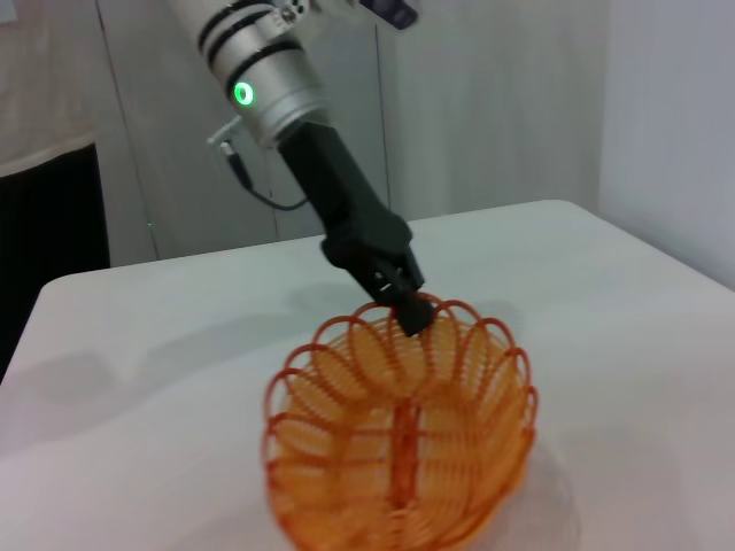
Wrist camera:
Operator: Looking at this photo, what's the depth of pixel column 121, row 518? Give it in cm.
Robot: About 40.0 cm
Operator: In this image, which is closer: pixel column 172, row 263 or pixel column 33, row 404?
Robot: Pixel column 33, row 404
Operator: Estimate the camera's range to pixel column 2, row 458. Give it in cm.
Robot: About 45.5 cm
Operator: Depth-wise, which is further back, pixel column 56, row 455 or pixel column 422, row 231?
Robot: Pixel column 422, row 231
Operator: Compute the depth of pixel column 129, row 170 in camera coordinates. Give it in cm.
Robot: About 149.0 cm
Operator: In three-dimensional space, how far apart are pixel column 33, row 404 and pixel column 56, row 455? Give it in cm.
Robot: About 7.2 cm
Operator: Give an estimate of the distance between pixel column 129, row 170 and pixel column 422, row 231. Give it in cm.
Robot: About 93.1 cm
